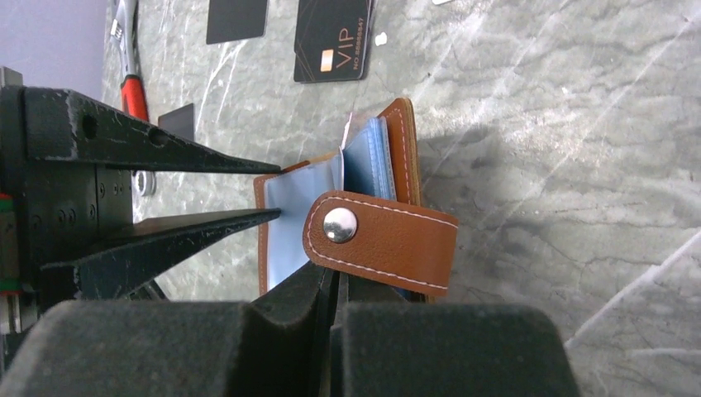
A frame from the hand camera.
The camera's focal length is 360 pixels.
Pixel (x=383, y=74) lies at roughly 0.171 m from the camera.
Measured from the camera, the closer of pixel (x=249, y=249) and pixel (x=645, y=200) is pixel (x=645, y=200).
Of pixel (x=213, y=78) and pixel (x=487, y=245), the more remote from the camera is pixel (x=213, y=78).
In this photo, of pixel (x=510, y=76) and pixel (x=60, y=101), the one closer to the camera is pixel (x=60, y=101).
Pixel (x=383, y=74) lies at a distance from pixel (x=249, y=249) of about 0.153 m.
